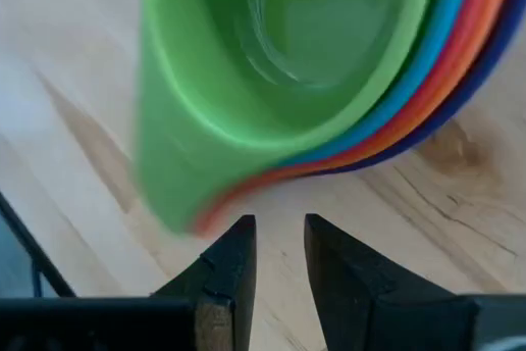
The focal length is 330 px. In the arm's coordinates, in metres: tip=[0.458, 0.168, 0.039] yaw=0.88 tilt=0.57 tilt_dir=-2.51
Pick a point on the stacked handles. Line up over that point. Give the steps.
Stacked handles: pixel (178, 195)
Spot straight below the gripper: (325, 197)
Offset right in the image: about -0.081 m
Offset up in the image: about -0.011 m
Image right, in the arm's axes = (cos(yaw), sin(yaw)) = (cos(0.88), sin(0.88)) = (0.637, 0.771)
Image up, in the arm's axes = (-sin(yaw), cos(yaw)) = (-0.771, 0.637)
Move = offset right * image right + offset up * image up = -0.081 * (0.637, 0.771) + (-0.011) * (-0.771, 0.637) = (-0.043, -0.069) m
Goal = tip + move = (0.458, 0.168) + (-0.043, -0.069) = (0.415, 0.099) m
Distance to move = sqrt((-0.043)^2 + (-0.069)^2) = 0.081 m
Lined up already (within 0.02 m)? 0.081 >= 0.02, so no
